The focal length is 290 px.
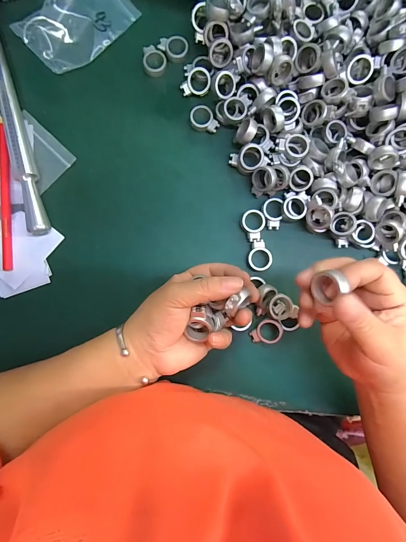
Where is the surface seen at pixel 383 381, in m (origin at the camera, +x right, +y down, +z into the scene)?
(0.141, 0.086, 0.223)

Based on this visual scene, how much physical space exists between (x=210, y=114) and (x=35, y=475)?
1.117 feet

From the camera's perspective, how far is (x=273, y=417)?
0.252 metres

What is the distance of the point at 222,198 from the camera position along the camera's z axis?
322mm

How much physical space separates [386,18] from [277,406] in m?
0.430

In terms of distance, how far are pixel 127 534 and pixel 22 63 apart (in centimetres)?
42.5

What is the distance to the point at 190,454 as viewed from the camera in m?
0.173

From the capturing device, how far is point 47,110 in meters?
0.318

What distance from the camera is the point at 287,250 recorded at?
0.326 m

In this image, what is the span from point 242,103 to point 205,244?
0.158 m

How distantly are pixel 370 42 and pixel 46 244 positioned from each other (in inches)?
16.25

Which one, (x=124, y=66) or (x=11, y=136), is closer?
(x=11, y=136)

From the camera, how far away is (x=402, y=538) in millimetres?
173

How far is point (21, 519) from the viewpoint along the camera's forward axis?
121 mm

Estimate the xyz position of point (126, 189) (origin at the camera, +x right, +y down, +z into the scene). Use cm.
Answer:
(-8.5, -9.1, 31.9)

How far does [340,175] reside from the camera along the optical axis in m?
0.297

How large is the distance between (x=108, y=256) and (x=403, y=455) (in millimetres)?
329

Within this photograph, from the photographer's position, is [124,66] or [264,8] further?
[124,66]

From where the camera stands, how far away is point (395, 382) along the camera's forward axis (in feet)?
0.715

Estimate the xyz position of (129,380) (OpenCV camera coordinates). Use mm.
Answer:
(-60, 90, 236)
